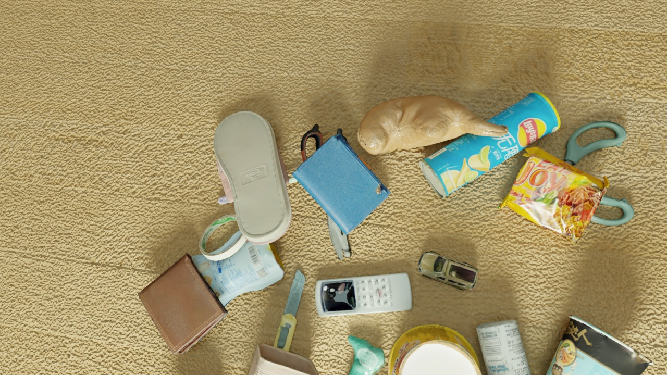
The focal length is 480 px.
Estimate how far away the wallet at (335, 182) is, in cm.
75.9
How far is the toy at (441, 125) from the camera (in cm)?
73.7
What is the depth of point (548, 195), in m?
0.695
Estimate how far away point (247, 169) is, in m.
0.753
